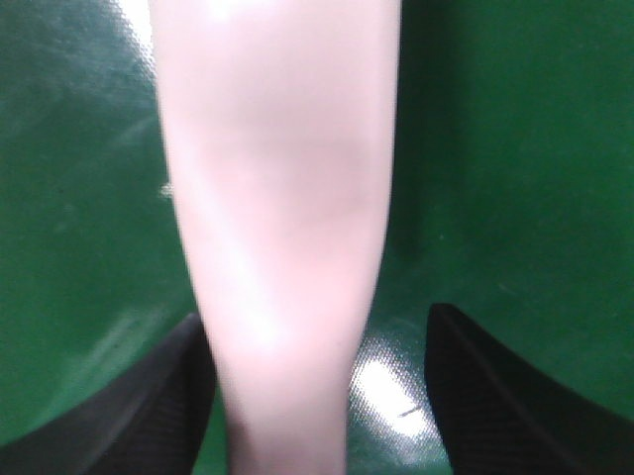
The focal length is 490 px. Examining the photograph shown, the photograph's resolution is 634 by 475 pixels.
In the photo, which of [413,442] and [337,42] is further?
[413,442]

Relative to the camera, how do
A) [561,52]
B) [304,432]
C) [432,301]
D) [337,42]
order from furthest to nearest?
1. [432,301]
2. [561,52]
3. [304,432]
4. [337,42]

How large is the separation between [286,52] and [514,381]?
0.214ft

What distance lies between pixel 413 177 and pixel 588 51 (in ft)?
0.177

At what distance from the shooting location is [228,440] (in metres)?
0.104

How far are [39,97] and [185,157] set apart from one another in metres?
0.076

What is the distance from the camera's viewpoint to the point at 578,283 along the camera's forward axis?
149 millimetres

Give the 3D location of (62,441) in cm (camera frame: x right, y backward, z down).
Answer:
(-3.4, -6.6, 3.0)

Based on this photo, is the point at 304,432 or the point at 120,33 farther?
the point at 120,33

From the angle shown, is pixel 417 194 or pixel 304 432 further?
pixel 417 194

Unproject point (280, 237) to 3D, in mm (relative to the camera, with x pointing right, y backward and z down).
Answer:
(-7, -85, 3)

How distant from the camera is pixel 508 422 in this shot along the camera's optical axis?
0.075 metres

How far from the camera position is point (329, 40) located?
0.078 metres

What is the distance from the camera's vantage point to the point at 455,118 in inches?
5.21

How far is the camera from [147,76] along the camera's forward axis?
13.2cm

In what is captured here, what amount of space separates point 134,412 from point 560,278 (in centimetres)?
12.6

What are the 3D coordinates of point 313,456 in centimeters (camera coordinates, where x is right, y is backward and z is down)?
(-0.1, -10.1, 4.8)

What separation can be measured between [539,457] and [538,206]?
0.091 meters

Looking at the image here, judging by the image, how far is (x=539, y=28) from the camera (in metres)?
0.125

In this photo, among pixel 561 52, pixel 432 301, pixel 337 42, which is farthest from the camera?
pixel 432 301

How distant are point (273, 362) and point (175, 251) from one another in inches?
2.68

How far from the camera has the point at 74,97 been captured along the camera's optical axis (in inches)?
5.29

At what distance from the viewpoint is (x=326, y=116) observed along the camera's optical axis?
8.2 cm
